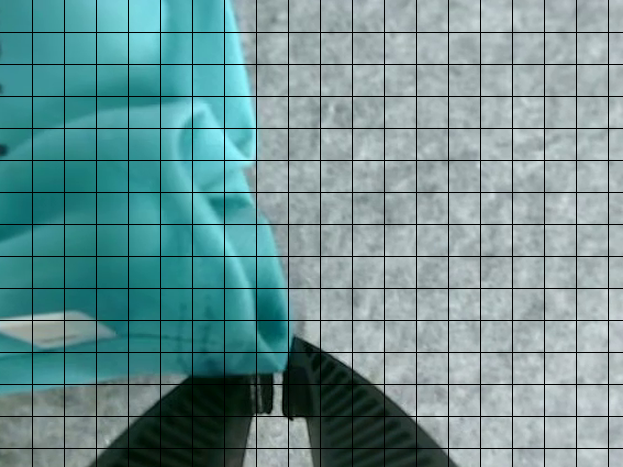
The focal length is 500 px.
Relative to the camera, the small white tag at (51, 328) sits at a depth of 13 cm.
